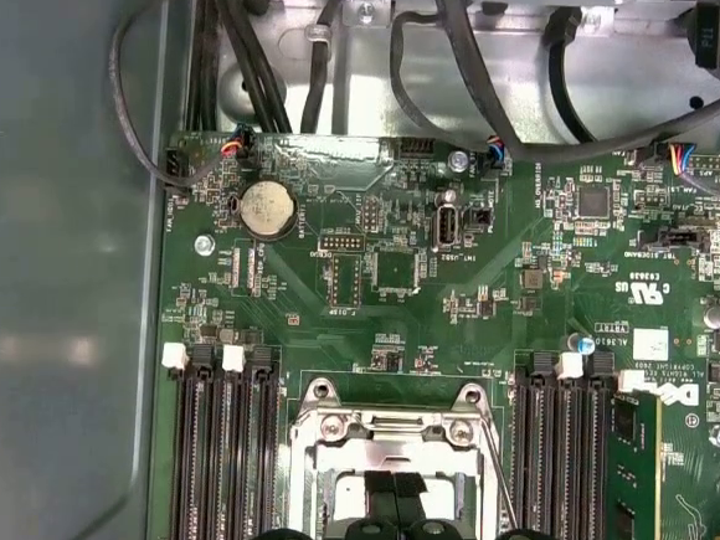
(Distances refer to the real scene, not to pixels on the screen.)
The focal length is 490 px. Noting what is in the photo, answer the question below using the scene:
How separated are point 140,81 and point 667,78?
20.7cm

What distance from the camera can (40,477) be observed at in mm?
121

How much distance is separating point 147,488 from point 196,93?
0.16 metres

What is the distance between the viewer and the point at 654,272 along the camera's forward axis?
0.18m

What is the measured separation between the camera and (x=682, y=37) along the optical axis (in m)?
0.21

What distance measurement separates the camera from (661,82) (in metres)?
0.20

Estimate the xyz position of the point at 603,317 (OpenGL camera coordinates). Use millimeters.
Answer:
(91, -18, -183)

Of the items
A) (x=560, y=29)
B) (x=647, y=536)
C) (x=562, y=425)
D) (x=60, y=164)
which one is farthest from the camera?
(x=560, y=29)

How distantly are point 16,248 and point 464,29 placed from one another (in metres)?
0.12

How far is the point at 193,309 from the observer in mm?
184

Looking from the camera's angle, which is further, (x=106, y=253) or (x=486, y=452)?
(x=486, y=452)

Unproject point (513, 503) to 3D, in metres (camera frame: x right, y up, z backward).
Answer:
(0.056, -0.085, -0.176)

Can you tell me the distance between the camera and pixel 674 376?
181 millimetres

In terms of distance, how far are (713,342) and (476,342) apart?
0.09 m

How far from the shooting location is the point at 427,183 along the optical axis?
0.19 m

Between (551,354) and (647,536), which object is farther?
(551,354)

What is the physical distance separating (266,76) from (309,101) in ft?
0.07

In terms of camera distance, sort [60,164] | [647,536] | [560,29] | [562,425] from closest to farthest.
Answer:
[60,164], [647,536], [562,425], [560,29]

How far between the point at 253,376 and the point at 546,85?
0.16m

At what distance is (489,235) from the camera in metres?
0.19

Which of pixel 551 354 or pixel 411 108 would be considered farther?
pixel 411 108

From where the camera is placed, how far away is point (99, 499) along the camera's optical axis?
149 mm

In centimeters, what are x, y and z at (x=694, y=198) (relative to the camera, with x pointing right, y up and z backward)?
(12.7, 2.7, -18.7)
